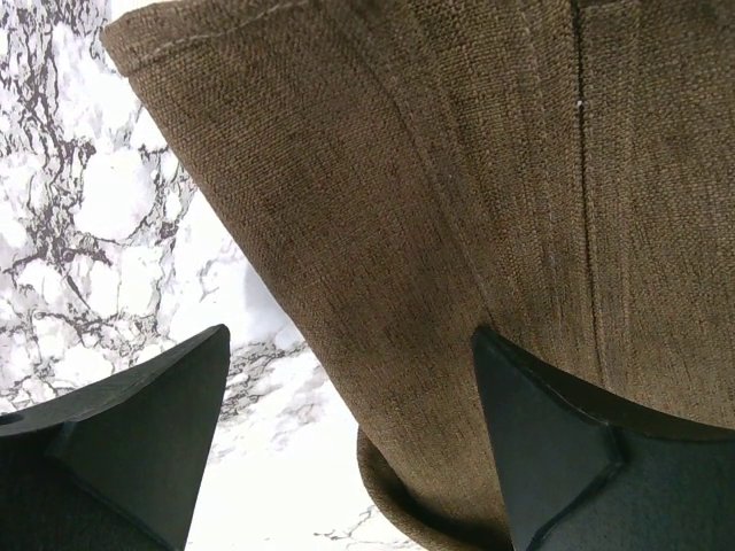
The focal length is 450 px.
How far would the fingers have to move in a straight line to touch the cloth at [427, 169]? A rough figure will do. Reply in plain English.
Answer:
Around 6 cm to the cloth.
